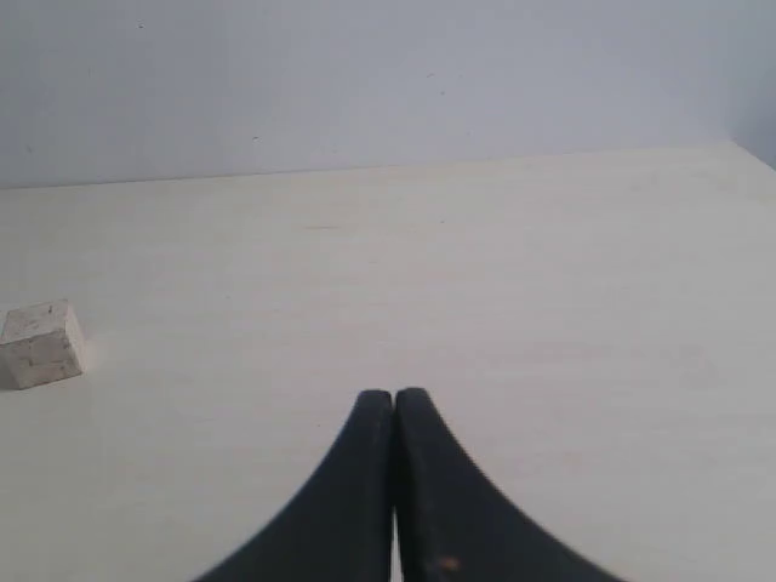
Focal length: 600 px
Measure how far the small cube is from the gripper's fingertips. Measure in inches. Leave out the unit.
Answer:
13.7
